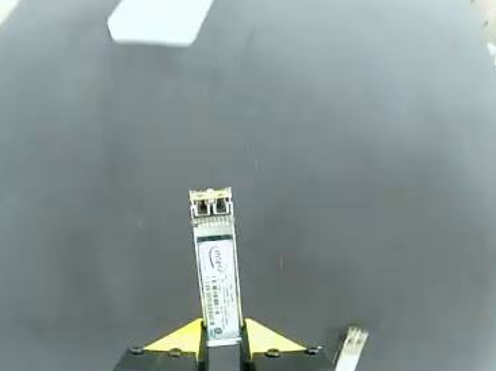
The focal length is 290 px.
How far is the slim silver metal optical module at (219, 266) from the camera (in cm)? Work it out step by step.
Actual size: about 1.4 cm
Endpoints: (199, 268), (236, 265)
Size in the image = sqrt((236 - 199)^2 + (268 - 265)^2) = 37 px
Distance from the camera = focal length * actual size / size in the image = 290 * 1.4 / 37 = 11.0 cm
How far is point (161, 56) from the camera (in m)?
0.200
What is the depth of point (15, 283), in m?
0.163
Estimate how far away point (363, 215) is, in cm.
17.4
